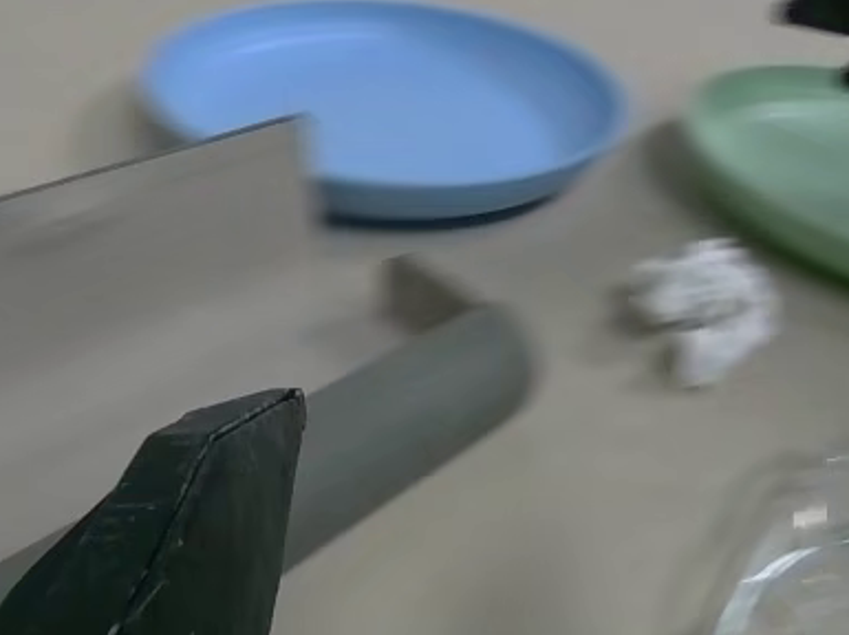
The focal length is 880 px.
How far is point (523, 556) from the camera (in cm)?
20.0
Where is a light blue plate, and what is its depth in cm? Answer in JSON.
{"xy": [503, 106], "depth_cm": 38.9}
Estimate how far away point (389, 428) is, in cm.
19.6
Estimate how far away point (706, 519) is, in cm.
21.7
